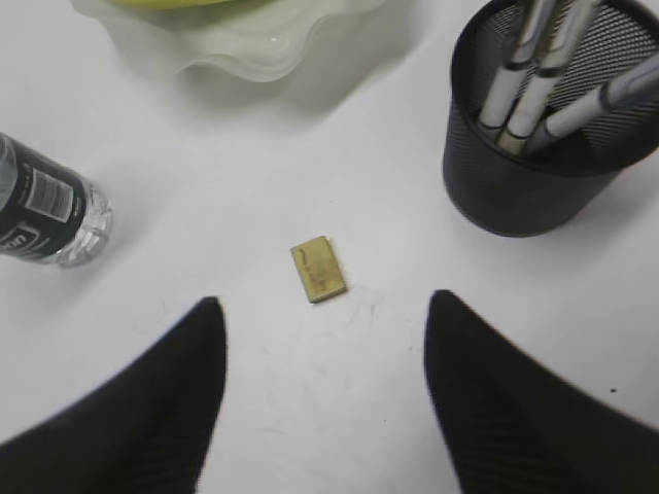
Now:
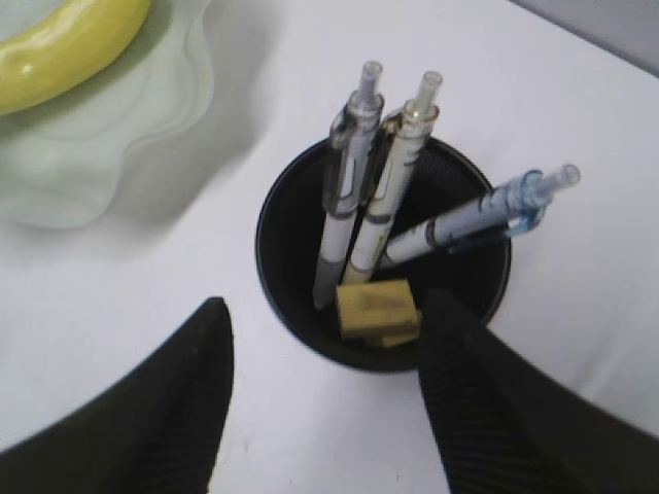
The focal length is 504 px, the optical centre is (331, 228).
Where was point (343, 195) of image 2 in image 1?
[525, 40]
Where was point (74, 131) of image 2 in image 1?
[253, 31]
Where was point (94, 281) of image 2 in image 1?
[261, 147]
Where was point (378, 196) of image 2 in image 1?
[555, 46]
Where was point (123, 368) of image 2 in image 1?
[277, 222]
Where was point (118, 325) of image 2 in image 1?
[278, 186]
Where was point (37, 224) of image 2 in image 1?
[219, 97]
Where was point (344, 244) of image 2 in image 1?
[508, 105]
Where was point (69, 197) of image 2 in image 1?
[250, 75]
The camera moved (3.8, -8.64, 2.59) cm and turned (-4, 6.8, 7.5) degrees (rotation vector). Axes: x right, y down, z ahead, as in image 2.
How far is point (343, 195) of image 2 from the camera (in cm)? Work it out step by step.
In image 1: (525, 40)
Lens distortion: small
Corrected for the turn = (525, 40) rotated by (4, -6.8, -7.5) degrees = (436, -14)
Disparity in y = -14 - 195 = -209 px
Pixels from centre = -14 - 228 = -242 px
Depth = (focal length * move down - pixels from centre * move ahead) / disparity = (504 * (-8.64) - (-242) * 2.59) / (-209) = (-4354.56 - (-626.78)) / (-209) = -3727.78 / (-209) = 17.8 cm
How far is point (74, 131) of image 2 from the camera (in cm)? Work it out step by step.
In image 1: (253, 31)
Lens distortion: small
Corrected for the turn = (253, 31) rotated by (4, -6.8, -7.5) degrees = (158, 0)
Disparity in y = 0 - 131 = -131 px
Pixels from centre = 0 - 228 = -228 px
Depth = (focal length * move down - pixels from centre * move ahead) / disparity = (504 * (-8.64) - (-228) * 2.59) / (-131) = (-4354.56 - (-590.52)) / (-131) = -3764.04 / (-131) = 28.7 cm
